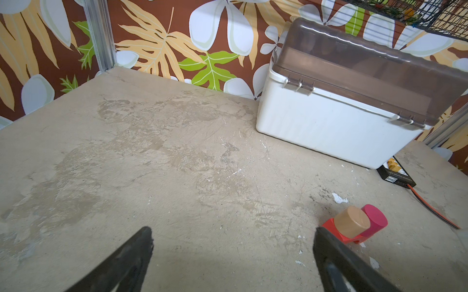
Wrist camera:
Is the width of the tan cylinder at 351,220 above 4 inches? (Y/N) N
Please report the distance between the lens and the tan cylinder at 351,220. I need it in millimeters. It's roughly 206 millimeters from the lens.
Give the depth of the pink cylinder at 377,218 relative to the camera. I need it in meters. Estimated at 0.216 meters.
